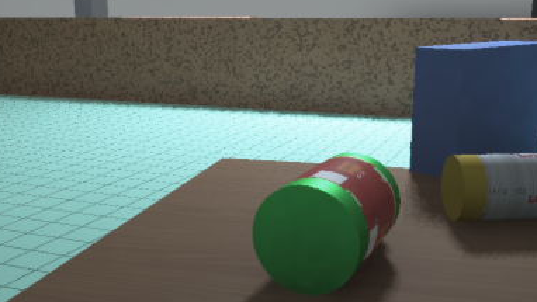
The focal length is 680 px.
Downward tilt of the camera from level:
12°
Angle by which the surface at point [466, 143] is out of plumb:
0°
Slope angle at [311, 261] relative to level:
90°
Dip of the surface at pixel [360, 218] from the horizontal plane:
66°
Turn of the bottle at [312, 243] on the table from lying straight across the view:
66°
